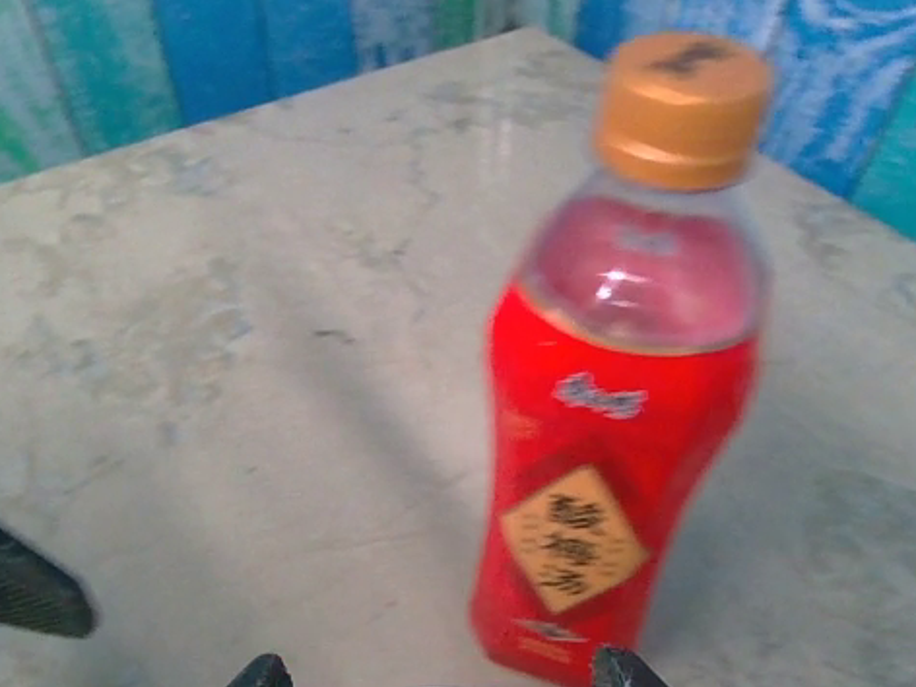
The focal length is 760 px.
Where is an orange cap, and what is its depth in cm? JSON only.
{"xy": [680, 105], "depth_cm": 12.9}
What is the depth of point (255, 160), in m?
0.523
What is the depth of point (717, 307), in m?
0.154
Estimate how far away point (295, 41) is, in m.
0.625
